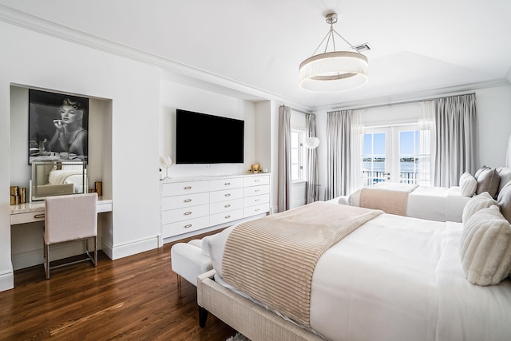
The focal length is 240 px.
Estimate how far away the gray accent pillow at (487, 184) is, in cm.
284.6
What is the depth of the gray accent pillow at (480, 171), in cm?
350.2
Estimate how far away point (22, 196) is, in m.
2.580
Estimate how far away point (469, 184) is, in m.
3.090
